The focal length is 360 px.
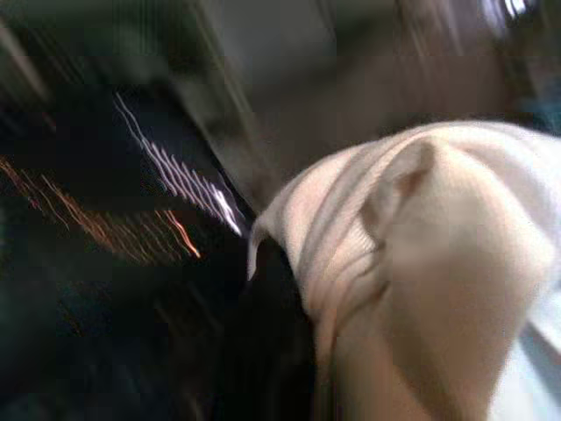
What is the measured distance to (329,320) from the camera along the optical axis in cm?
6.5

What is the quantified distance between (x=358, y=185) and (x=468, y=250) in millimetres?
24

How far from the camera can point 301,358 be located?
0.061 meters

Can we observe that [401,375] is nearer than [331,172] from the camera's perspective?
Yes

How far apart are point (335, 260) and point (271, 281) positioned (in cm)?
1.3

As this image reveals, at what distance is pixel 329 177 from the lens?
0.080 meters

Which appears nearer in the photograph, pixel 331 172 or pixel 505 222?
pixel 505 222

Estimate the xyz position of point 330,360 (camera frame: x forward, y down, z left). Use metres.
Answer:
(0.065, 0.027, -0.009)

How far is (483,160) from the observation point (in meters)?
0.063

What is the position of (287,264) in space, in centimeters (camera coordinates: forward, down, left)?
(7.4, 1.1, -0.1)

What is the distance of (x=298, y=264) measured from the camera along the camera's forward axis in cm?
7.2

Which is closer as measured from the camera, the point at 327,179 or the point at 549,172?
the point at 549,172

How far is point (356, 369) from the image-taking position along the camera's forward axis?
0.062 meters

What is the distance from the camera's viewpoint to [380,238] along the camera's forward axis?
68 mm

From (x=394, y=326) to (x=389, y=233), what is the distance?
0.017 meters

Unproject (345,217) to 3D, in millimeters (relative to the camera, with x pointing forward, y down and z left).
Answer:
(71, 1, -12)

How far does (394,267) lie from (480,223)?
0.016m

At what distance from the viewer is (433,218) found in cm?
6.1

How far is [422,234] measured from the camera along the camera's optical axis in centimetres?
6.2

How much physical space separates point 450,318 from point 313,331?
0.076 ft
